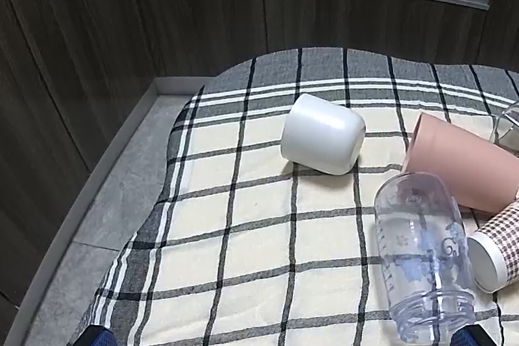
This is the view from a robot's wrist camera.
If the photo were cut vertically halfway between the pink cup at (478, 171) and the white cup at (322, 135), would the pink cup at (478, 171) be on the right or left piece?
right

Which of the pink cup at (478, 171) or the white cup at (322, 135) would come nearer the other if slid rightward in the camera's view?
the white cup

